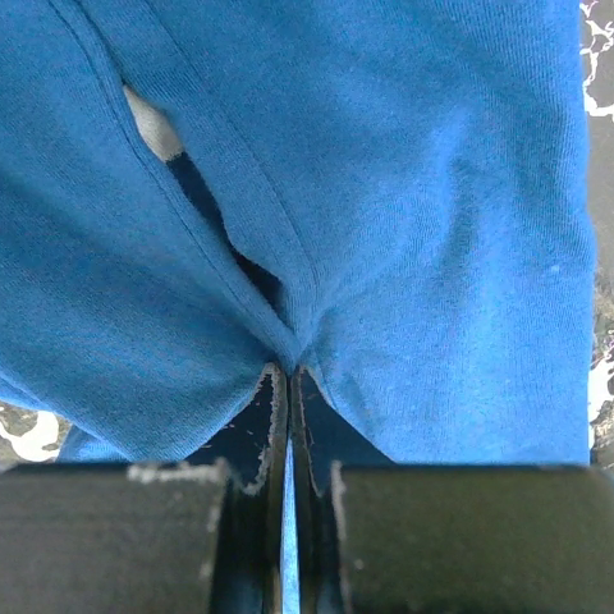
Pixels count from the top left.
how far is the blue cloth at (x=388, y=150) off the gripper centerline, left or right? Right 2.5cm.
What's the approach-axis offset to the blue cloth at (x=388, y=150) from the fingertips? ~3.0cm.
